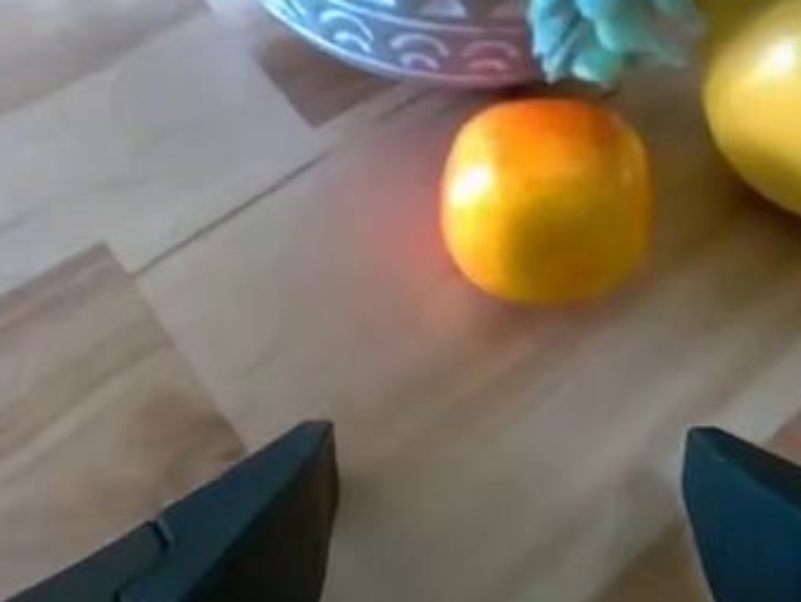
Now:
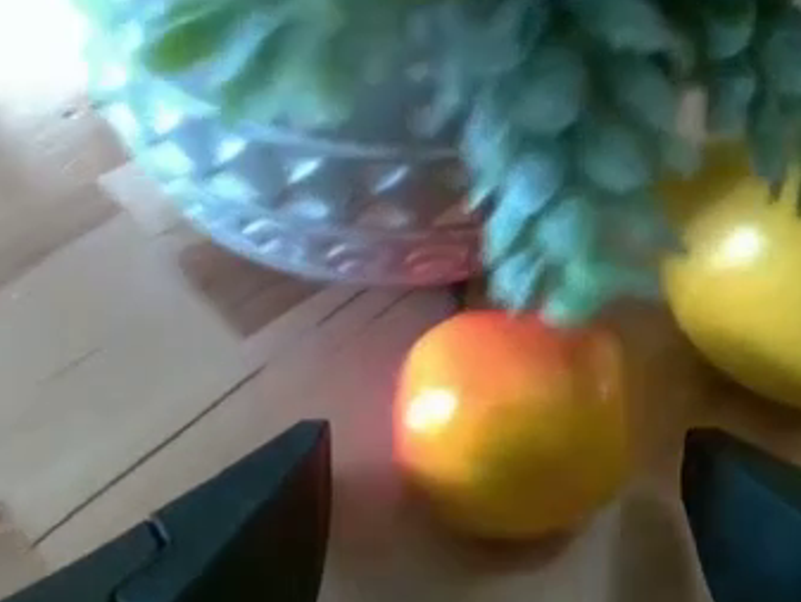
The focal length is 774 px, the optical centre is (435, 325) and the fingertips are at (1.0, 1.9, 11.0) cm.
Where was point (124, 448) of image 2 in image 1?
[208, 207]
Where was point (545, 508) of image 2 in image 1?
[569, 274]
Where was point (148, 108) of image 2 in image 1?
out of view
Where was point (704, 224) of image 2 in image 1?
[745, 38]
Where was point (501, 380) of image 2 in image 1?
[533, 156]
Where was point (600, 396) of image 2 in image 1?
[622, 180]
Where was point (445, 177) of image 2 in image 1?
out of view
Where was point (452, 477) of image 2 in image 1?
[486, 242]
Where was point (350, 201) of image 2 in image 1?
out of view
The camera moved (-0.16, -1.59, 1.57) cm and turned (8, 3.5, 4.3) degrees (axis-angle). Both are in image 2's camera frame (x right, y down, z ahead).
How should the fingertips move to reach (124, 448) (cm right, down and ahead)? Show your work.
Same point in image 1: (208, 207)
Lens distortion: small
With the camera's turn undone = (208, 207) rotated by (-8, -3.5, -4.3) degrees = (154, 334)
Shift in y = 334 − 448 = -114 px
Pixels from centre = 334 − 325 = 9 px
Depth = (focal length × move down − pixels from centre × move ahead) ÷ shift = (774 × (-1.59) − 9 × 1.57) ÷ (-114) = (-1230.66 − 14.13) ÷ (-114) = -1244.79 ÷ (-114) = 10.9 cm
Right of the camera = (x − centre x) × depth ÷ focal length = (124 − 435) × 10.9 ÷ 774 = -4.4 cm
Down from the camera = (y − centre y) × depth ÷ focal length = (448 − 325) × 10.9 ÷ 774 = 1.7 cm
Offset = (right, down, depth) − fingertips = (-4.4, 1.7, 10.9) − (1.0, 1.9, 11.0) = (-5.4, -0.2, -0.1) cm
Would the fingertips close on that exact spot? no
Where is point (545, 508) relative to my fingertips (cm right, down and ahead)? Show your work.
Same point in image 1: (569, 274)
Lens distortion: small
With the camera's turn undone = (569, 274) rotated by (-8, -3.5, -4.3) degrees = (521, 374)
Shift in y = 374 − 508 = -134 px
Pixels from centre = 374 − 325 = 49 px
Depth = (focal length × move down − pixels from centre × move ahead) ÷ shift = (774 × (-1.59) − 49 × 1.57) ÷ (-134) = (-1230.66 − 76.93) ÷ (-134) = -1307.59 ÷ (-134) = 9.8 cm
Right of the camera = (x − centre x) × depth ÷ focal length = (545 − 435) × 9.8 ÷ 774 = 1.4 cm
Down from the camera = (y − centre y) × depth ÷ focal length = (508 − 325) × 9.8 ÷ 774 = 2.3 cm
Offset = (right, down, depth) − fingertips = (1.4, 2.3, 9.8) − (1.0, 1.9, 11.0) = (0.4, 0.4, -1.2) cm
Would the fingertips close on that exact spot? yes
